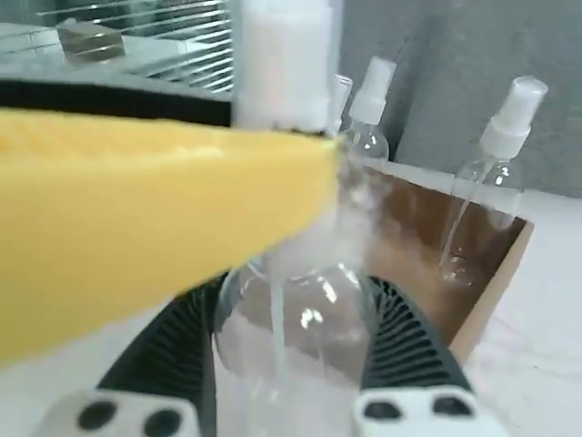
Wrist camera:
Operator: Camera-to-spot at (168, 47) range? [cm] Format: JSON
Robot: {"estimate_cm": 97}
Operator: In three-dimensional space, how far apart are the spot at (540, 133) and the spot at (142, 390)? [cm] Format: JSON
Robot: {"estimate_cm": 47}
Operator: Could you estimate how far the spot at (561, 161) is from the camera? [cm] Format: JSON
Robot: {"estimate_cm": 44}
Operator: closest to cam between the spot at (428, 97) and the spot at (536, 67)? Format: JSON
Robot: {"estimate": "spot at (536, 67)"}
